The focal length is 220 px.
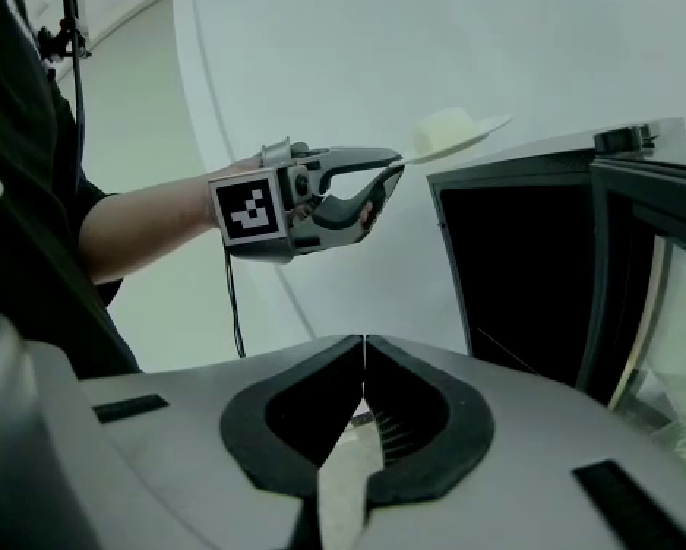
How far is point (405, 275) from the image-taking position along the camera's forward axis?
80.5 centimetres

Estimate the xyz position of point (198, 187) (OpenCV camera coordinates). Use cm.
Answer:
(-14.5, -7.9, 18.8)

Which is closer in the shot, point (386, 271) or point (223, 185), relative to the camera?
point (223, 185)

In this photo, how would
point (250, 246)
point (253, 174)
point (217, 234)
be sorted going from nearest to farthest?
point (253, 174) → point (250, 246) → point (217, 234)

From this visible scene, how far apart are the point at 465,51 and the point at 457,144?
805 millimetres

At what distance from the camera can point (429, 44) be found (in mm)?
500

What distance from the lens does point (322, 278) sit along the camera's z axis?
2.632 ft

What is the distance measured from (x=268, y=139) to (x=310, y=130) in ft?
0.48

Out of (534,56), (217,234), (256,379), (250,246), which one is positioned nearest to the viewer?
(256,379)

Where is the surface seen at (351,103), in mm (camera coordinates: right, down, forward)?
(19, -565, 595)

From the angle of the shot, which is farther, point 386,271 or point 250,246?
point 386,271

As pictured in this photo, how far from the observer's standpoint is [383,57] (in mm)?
531

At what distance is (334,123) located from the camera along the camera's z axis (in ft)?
2.04

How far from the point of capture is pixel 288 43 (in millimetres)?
511

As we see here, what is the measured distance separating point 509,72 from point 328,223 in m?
0.81

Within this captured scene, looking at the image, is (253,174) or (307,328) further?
(307,328)

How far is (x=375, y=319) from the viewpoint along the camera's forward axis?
2.838ft

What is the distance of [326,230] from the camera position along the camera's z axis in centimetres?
17.5

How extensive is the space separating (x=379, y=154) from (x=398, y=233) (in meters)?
0.58

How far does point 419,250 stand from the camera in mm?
774

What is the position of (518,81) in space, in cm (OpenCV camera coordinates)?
(54.3, -57.8, 39.3)

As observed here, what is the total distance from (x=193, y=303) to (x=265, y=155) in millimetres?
934

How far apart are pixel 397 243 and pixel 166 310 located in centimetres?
105.5
